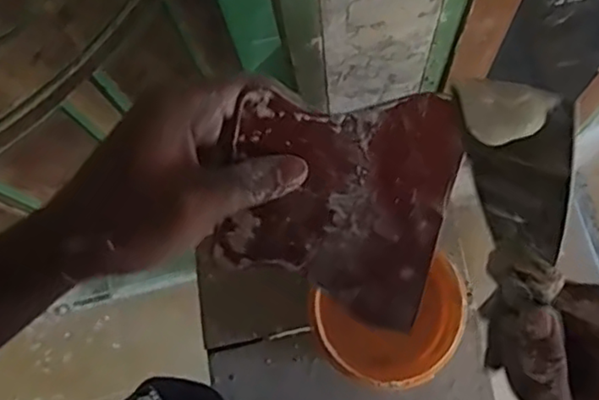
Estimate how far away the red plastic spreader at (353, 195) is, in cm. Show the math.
Edge pixels: (216, 155), (462, 155)
Real span ≈ 11.4 cm
Span in the image = 462 - 216 = 246 px
Focal length ≈ 630 px
Depth = focal length × real span / span in the image = 630 × 11.4 / 246 = 29.2 cm
